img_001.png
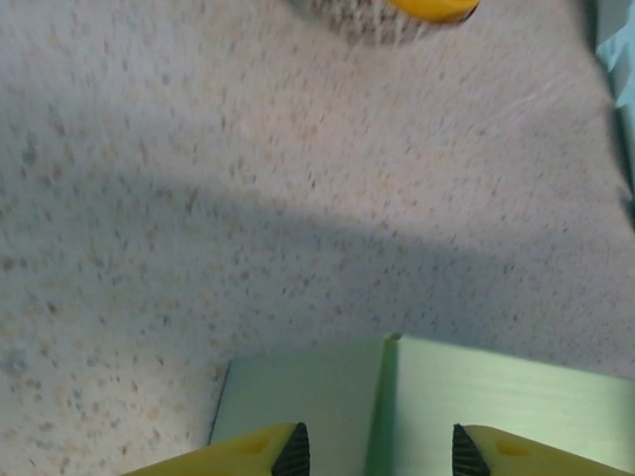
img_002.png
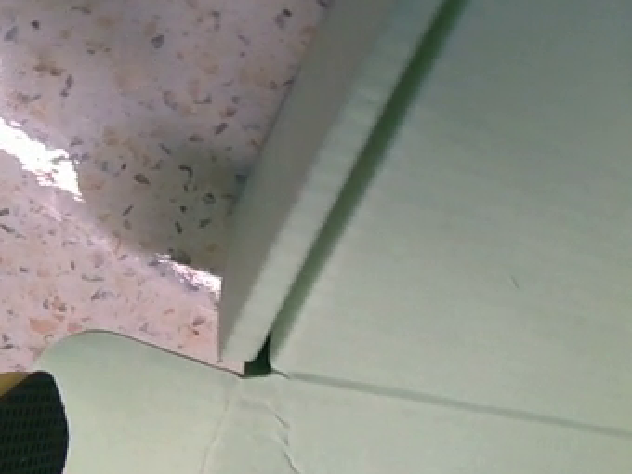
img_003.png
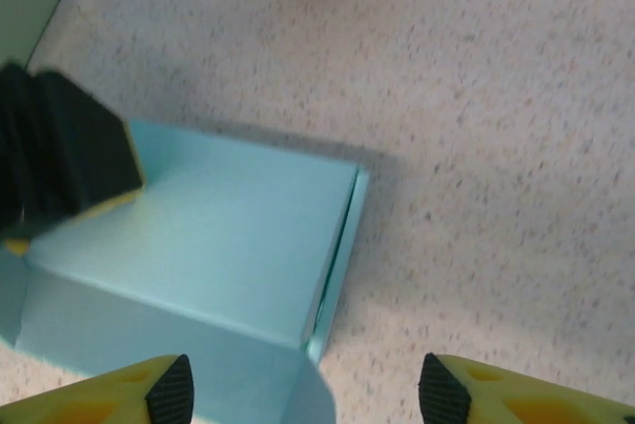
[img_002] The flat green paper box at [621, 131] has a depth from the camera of 4.6 inches.
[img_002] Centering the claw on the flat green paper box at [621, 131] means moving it 1.5 inches to the right and 0.9 inches up.
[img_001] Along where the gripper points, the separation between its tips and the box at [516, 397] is 1.3 inches.
